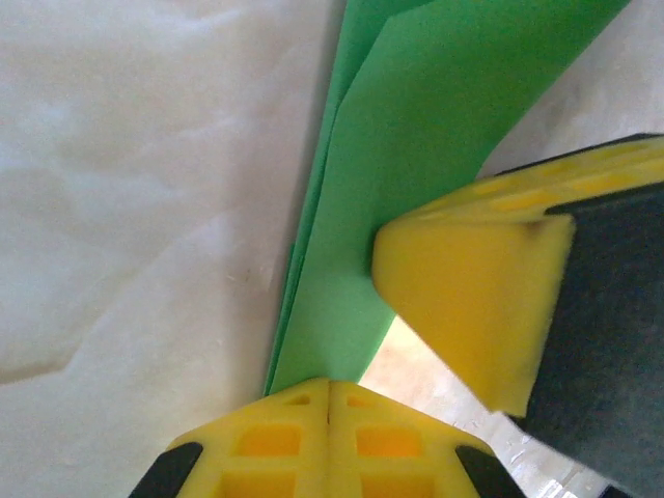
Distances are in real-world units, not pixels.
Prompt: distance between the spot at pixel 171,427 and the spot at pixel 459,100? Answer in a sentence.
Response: The spot at pixel 171,427 and the spot at pixel 459,100 are 8.9 cm apart.

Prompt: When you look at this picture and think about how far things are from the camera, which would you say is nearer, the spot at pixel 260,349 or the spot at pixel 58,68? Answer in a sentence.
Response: Between the spot at pixel 260,349 and the spot at pixel 58,68, the lens is nearest to the spot at pixel 58,68.

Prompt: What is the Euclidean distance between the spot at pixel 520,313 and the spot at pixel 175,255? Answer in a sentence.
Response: The spot at pixel 520,313 and the spot at pixel 175,255 are 5.4 cm apart.

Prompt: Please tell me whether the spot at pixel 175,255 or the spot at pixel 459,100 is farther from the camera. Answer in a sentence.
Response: Between the spot at pixel 175,255 and the spot at pixel 459,100, the object deeper in the scene is the spot at pixel 459,100.

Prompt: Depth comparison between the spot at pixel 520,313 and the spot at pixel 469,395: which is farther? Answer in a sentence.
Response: Out of the spot at pixel 520,313 and the spot at pixel 469,395, the one further from the camera is the spot at pixel 469,395.

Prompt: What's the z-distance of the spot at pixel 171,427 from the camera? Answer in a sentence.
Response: The image puts the spot at pixel 171,427 at a depth of 7.4 cm.

